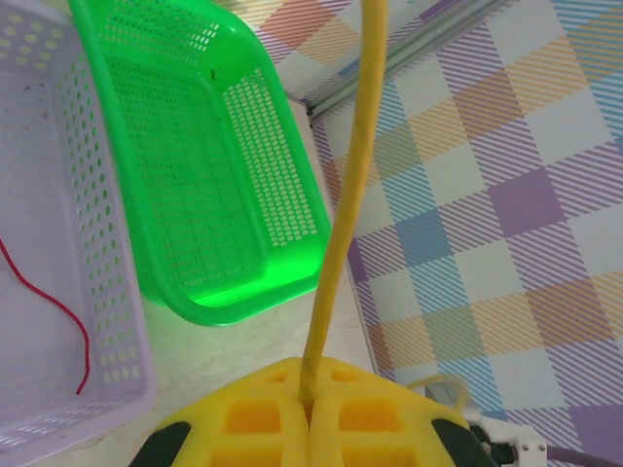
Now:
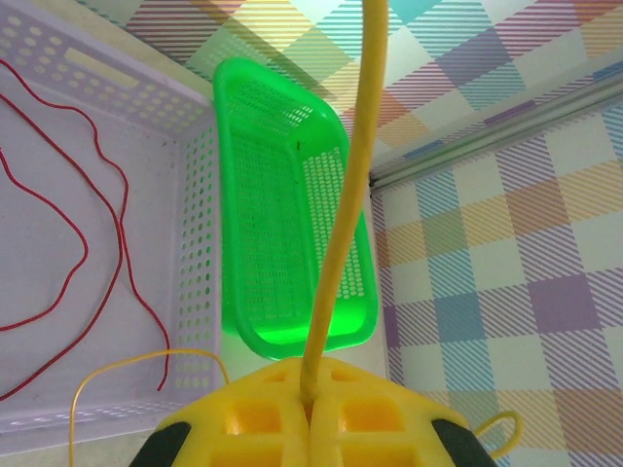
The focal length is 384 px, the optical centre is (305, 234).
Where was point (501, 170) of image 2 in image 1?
[445, 71]
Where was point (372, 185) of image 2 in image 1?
[310, 113]
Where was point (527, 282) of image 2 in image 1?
[487, 187]
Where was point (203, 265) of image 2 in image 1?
[106, 231]
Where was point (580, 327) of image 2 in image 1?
[545, 223]
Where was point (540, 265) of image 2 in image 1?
[498, 166]
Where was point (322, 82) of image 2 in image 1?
out of view
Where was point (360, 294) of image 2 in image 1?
[313, 232]
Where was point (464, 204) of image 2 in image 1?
[412, 116]
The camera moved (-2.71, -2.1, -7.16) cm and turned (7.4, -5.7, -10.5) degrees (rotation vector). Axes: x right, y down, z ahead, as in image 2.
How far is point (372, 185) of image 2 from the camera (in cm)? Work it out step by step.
Same point in image 1: (310, 113)
Lens distortion: small
With the camera's turn undone = (310, 113) rotated by (-7.4, 5.7, 10.5) degrees = (365, 171)
Disparity in y = 171 - 185 = -14 px
Pixels from centre = 171 - 234 = -63 px
Depth = (focal length · move down - pixels from centre · move ahead) / disparity = (384 · (-2.1) - (-63) · (-7.16)) / (-14) = (-806.4 - 451.08) / (-14) = -1257.48 / (-14) = 89.8 cm
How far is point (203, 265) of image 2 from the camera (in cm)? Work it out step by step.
Same point in image 1: (106, 231)
Lens distortion: small
With the camera's turn undone = (106, 231) rotated by (-7.4, 5.7, 10.5) degrees = (151, 248)
Disparity in x = 151 - 203 = -52 px
Pixels from centre = 151 - 305 = -154 px
Depth = (focal length · move right - pixels from centre · move ahead) / disparity = (384 · (-2.71) - (-154) · (-7.16)) / (-52) = (-1040.64 - 1102.64) / (-52) = -2143.28 / (-52) = 41.2 cm
